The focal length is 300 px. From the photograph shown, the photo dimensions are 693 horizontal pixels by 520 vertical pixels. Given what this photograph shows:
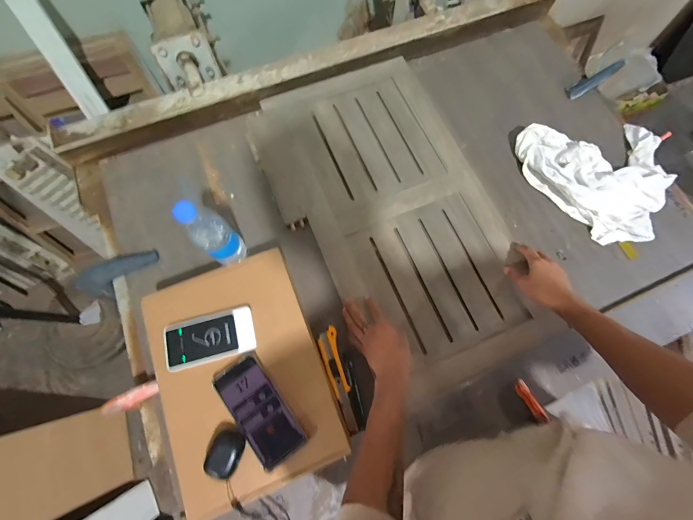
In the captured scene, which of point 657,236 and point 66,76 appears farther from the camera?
point 66,76

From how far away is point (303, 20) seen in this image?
1095mm

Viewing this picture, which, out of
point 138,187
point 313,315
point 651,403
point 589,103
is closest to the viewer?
point 651,403

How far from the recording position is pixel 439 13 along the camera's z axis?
2.662 ft

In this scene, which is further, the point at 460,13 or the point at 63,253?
the point at 63,253

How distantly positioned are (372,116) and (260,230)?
1.281 feet

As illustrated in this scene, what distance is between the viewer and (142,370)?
576 millimetres

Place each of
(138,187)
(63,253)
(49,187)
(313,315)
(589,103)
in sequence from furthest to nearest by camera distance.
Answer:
1. (63,253)
2. (49,187)
3. (589,103)
4. (138,187)
5. (313,315)

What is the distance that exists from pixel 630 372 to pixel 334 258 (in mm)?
485

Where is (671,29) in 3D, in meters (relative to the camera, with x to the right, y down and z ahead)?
(1.757, -1.243, 1.604)

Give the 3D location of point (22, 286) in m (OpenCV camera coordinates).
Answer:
(-1.411, 0.115, 1.292)

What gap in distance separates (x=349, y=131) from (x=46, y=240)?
1400mm

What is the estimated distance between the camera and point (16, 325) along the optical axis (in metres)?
1.21

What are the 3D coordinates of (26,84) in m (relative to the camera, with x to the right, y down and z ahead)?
(-0.935, -0.511, 0.867)

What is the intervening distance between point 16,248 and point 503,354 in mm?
1787

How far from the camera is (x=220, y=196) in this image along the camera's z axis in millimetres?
671

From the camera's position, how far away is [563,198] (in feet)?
2.18

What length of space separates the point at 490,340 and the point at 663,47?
2326 millimetres

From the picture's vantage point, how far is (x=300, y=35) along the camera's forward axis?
112.8cm

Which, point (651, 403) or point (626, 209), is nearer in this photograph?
point (651, 403)

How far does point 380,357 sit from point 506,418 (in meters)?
0.27

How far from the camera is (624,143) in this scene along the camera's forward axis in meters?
0.71

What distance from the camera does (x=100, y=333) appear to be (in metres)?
1.23
